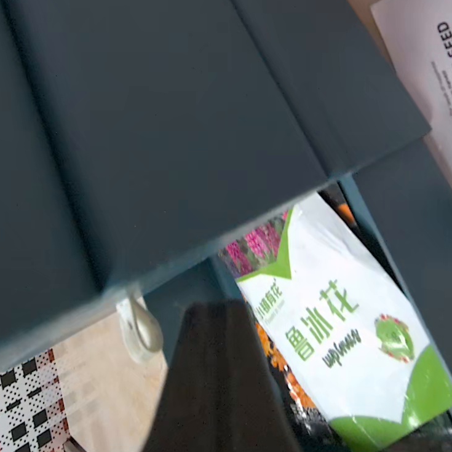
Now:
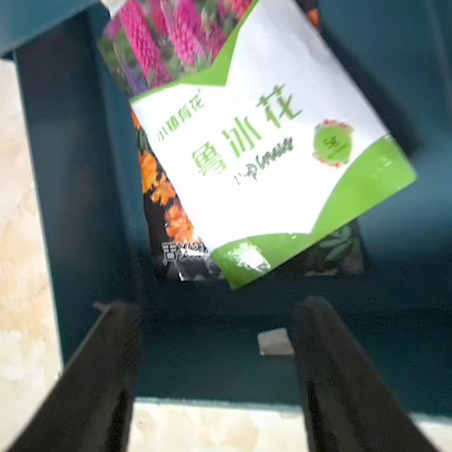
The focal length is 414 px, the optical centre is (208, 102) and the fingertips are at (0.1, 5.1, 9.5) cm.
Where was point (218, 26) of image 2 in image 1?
[271, 226]
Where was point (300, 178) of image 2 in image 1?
[376, 368]
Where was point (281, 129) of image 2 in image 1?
[346, 321]
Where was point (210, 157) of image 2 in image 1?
[299, 340]
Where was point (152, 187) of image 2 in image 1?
[269, 353]
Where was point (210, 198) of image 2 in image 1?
[312, 374]
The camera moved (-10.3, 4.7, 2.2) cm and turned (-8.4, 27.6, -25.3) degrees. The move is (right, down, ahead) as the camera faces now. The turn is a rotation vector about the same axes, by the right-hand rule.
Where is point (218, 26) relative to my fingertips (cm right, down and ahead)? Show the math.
In image 1: (271, 226)
Lens distortion: small
Corrected for the turn = (271, 226) rotated by (8.4, -27.6, 25.3) degrees = (24, 140)
Disparity in x = 24 - 218 = -194 px
Pixels from centre = 24 - 208 = -184 px
Depth = (focal length * move right - pixels from centre * move ahead) / disparity = (414 * (-10.3) - (-184) * 2.2) / (-194) = (-4264.2 - (-404.8)) / (-194) = -3859.4 / (-194) = 19.9 cm
Right of the camera ≈ 0.4 cm
Down from the camera ≈ -3.4 cm
From the fingertips = (right, down, depth) - fingertips = (0.4, -3.4, 19.9) - (0.1, 5.1, 9.5) = (0.3, -8.5, 10.4) cm
Is that point where the fingertips would close? no
